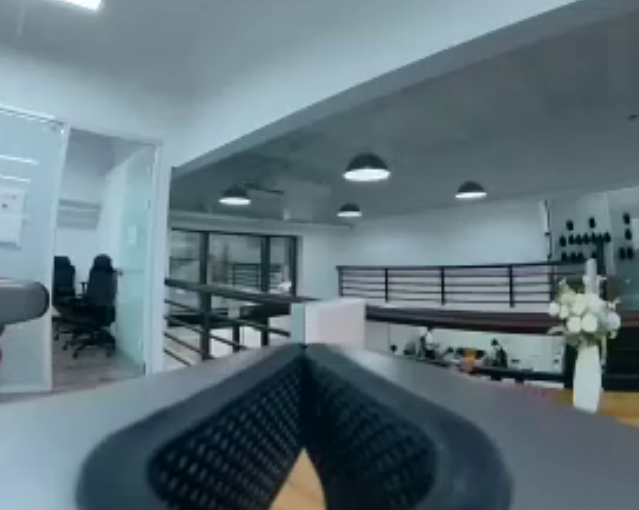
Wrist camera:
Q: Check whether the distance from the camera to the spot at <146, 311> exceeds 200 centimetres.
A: yes
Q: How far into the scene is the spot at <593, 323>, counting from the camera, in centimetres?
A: around 75.5 centimetres
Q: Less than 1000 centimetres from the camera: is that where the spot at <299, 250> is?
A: yes
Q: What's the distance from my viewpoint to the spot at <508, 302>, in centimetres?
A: around 581.2 centimetres
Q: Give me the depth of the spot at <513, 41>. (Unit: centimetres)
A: around 122.7 centimetres
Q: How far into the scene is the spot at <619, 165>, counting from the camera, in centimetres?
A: around 434.3 centimetres
